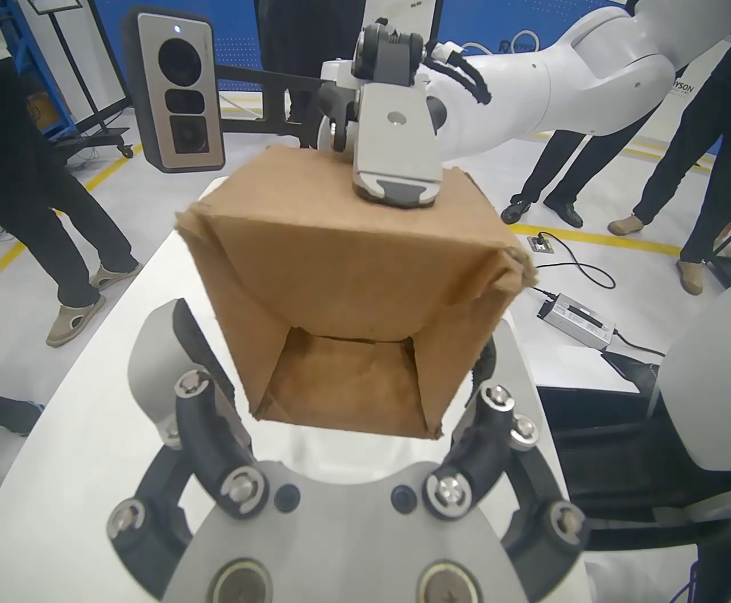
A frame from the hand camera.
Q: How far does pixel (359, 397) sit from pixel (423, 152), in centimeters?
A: 8.0 centimetres
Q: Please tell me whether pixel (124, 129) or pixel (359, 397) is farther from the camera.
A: pixel (124, 129)
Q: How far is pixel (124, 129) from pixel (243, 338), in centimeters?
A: 334.1 centimetres
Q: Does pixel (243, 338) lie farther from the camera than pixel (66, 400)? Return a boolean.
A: false
